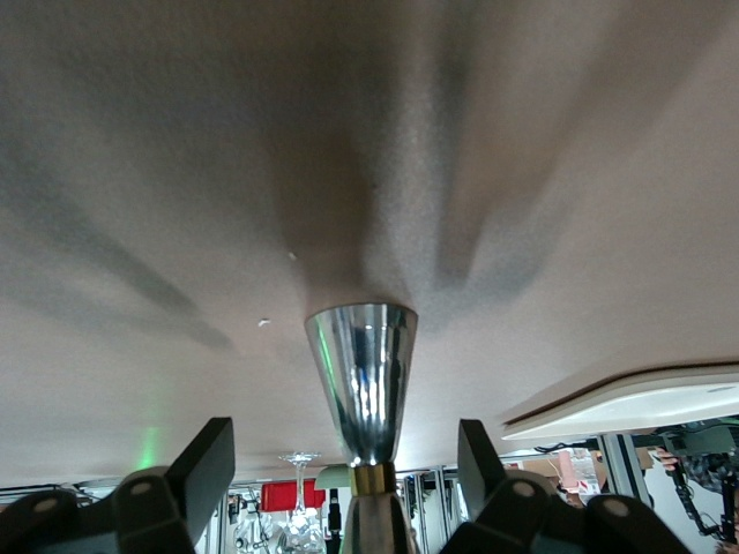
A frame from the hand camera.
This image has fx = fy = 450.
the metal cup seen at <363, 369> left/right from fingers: right: 0.7 centimetres
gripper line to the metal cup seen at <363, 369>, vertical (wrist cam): up: 3.6 centimetres
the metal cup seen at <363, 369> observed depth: 14.3 centimetres
